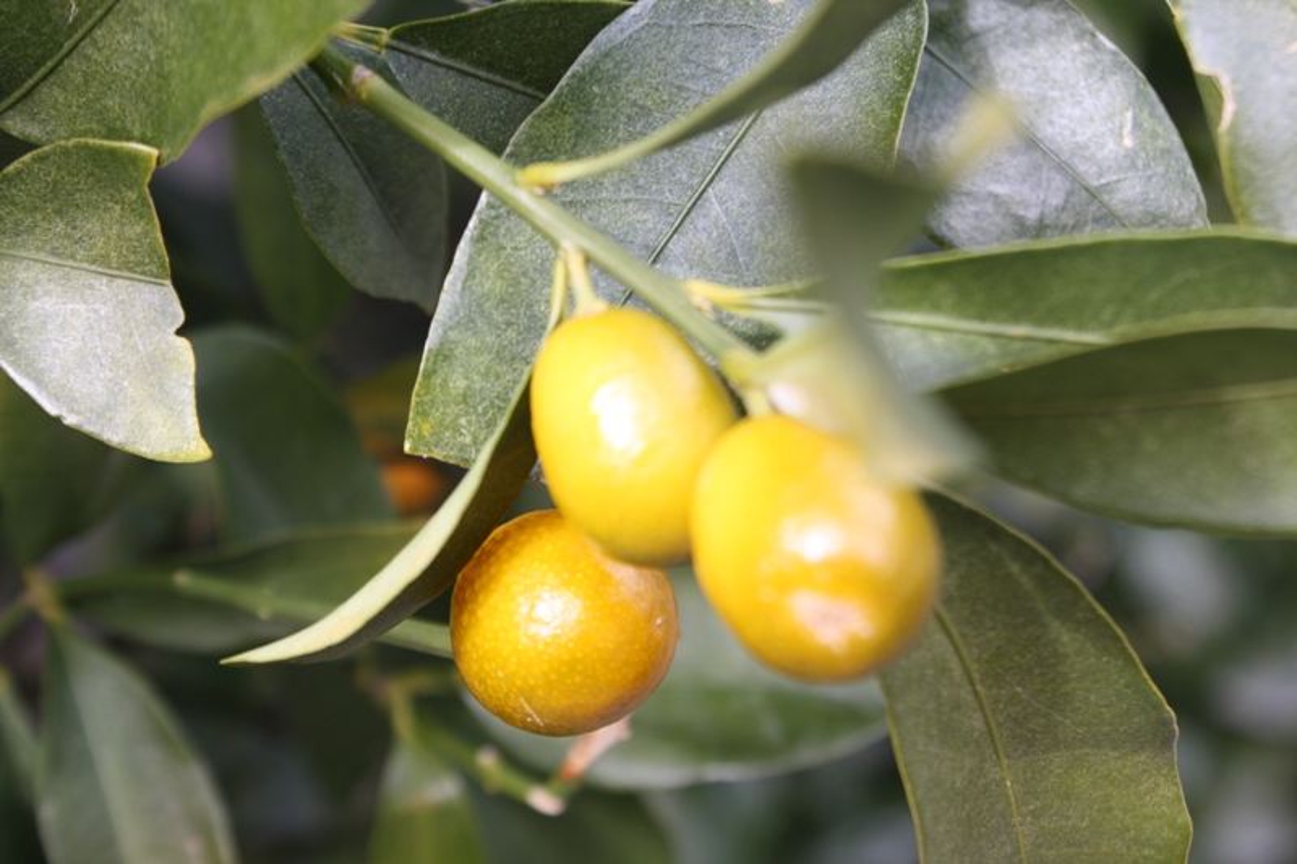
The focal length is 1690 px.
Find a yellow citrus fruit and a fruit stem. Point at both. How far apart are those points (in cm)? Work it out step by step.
Yellow citrus fruit: at (813, 551), depth ≈ 16.0 cm
Fruit stem: at (526, 198), depth ≈ 20.1 cm
Offset across the image ≈ 4.9 cm
Depth offset = 20.1 - 16.0 = 4.1 cm
Total distance = √(offset across the image² + depth offset²) = √(4.9² + 4.1²) = 6.4 cm
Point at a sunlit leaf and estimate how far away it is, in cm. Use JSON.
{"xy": [1028, 715], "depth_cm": 21.5}
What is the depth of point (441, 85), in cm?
24.0
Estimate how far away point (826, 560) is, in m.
0.160
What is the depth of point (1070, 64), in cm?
25.0
